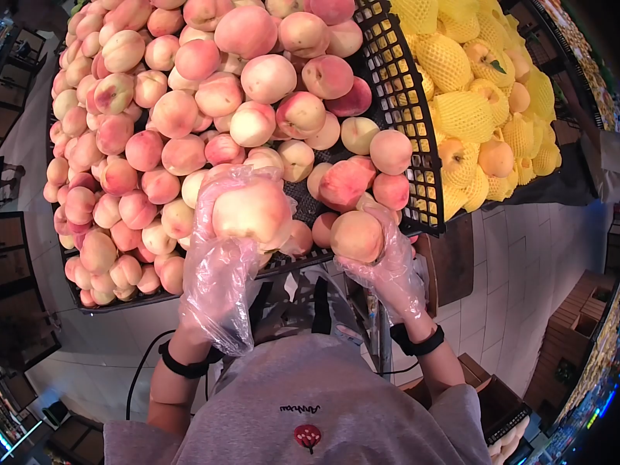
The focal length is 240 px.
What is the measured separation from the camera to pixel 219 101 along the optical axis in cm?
27.1

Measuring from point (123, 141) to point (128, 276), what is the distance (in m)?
0.25

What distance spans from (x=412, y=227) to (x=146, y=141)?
18.45 inches

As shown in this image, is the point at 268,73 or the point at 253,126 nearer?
the point at 268,73

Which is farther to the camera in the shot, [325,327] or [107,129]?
[325,327]

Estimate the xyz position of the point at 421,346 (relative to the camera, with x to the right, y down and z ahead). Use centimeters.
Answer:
(17.7, 17.4, 31.1)

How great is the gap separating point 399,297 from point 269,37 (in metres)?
0.38

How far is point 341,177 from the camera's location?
330 mm

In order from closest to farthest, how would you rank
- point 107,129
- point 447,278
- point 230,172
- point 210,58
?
point 230,172
point 210,58
point 107,129
point 447,278

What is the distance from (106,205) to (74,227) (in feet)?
0.33

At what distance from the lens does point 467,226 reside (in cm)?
121.6

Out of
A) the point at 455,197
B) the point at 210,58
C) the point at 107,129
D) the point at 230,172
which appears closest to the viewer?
the point at 230,172

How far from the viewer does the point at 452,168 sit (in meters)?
0.32

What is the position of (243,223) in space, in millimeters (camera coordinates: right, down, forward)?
(-51, -7, 178)

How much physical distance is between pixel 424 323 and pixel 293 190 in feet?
1.09

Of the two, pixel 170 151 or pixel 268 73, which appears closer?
pixel 268 73

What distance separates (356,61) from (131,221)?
48.5cm

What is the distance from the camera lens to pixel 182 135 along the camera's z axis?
28.5 centimetres

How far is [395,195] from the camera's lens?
1.184 ft

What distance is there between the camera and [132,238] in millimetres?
348

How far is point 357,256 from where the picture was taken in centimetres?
29.3

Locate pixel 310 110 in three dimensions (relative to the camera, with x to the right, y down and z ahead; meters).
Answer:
(0.004, -0.160, 0.286)

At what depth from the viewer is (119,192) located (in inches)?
11.20
